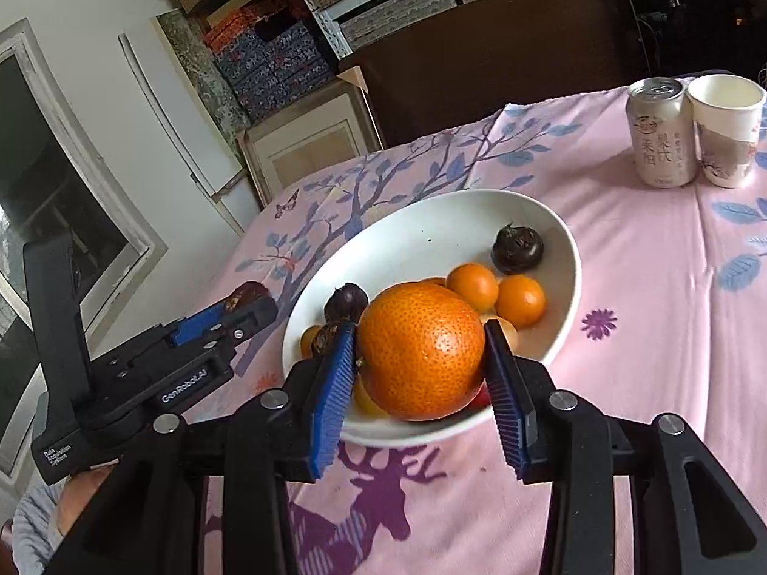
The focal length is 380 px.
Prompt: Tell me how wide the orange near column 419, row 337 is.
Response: 3.7 cm

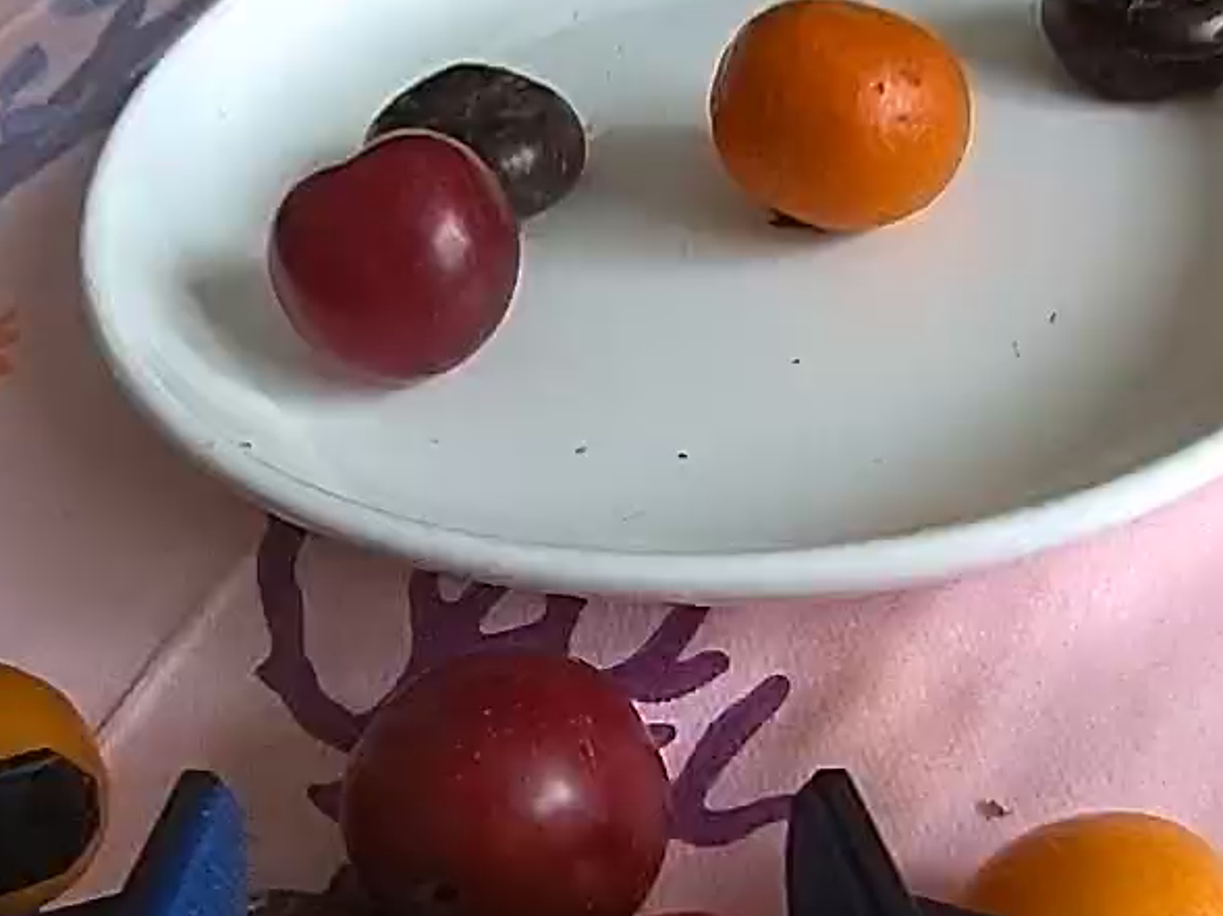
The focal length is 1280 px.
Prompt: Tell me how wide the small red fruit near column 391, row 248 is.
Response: 4.0 cm

